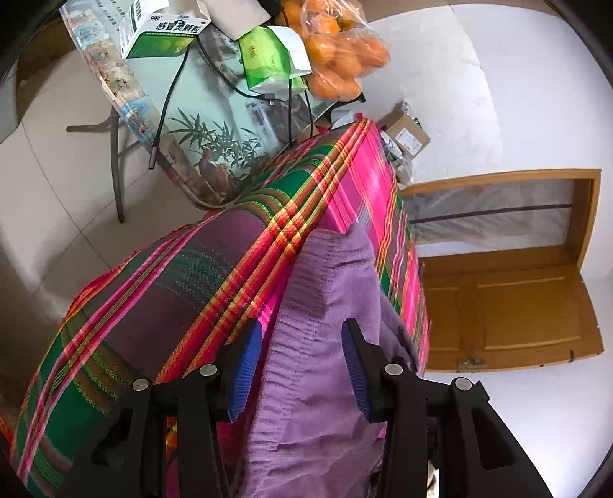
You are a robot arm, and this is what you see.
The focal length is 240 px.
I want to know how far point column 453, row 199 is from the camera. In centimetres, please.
Estimated at 142.4 cm.
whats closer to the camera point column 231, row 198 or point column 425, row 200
Closer: point column 231, row 198
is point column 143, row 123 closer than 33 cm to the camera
Yes.
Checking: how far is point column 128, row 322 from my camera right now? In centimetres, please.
That's 8.2 cm.
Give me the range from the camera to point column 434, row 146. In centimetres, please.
Around 101.3 cm.
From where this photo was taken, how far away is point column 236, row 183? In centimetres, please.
That's 27.6 cm.
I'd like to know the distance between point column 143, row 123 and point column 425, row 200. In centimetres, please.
~175.2 cm
